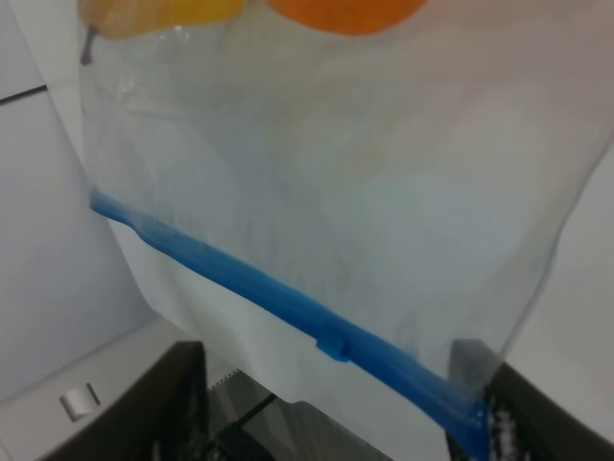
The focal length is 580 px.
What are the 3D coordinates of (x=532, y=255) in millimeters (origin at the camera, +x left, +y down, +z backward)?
(-78, 7, -200)

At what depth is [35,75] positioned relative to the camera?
66.3 cm

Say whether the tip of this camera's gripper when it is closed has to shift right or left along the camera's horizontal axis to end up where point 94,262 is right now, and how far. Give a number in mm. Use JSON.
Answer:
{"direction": "left", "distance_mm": 291}

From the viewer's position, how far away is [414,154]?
0.733ft

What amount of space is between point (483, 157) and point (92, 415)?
15.0 centimetres

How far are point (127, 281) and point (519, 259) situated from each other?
71.7cm

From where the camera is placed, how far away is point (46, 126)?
68.9 centimetres

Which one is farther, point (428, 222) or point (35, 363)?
point (35, 363)

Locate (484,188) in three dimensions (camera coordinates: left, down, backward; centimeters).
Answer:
(-6.3, -1.6, -20.3)

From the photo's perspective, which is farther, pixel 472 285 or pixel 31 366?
pixel 31 366

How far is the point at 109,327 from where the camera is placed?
0.866 meters

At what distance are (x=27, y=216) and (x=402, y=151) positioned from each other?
0.619 m

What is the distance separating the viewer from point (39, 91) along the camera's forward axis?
671 millimetres

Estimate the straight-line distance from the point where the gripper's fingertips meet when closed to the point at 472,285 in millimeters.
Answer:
129

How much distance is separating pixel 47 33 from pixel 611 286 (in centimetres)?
56.8

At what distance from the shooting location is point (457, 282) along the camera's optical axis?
0.240 m

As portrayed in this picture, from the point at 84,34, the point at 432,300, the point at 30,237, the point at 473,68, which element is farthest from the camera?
the point at 30,237

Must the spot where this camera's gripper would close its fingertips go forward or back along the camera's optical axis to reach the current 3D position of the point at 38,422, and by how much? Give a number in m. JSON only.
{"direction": "back", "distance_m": 0.033}

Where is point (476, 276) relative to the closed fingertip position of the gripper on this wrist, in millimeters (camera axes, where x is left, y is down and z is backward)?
(-63, -14, -109)

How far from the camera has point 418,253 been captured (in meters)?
0.251

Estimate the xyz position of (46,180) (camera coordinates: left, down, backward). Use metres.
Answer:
(0.315, -0.066, -0.712)

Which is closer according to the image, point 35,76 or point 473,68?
point 473,68

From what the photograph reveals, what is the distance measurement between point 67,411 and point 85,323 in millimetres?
801

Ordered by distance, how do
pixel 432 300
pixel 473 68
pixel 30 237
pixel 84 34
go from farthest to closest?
pixel 30 237
pixel 84 34
pixel 432 300
pixel 473 68

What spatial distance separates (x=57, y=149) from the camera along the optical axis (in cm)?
70.4

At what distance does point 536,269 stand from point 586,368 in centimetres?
3.7

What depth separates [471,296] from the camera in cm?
23.6
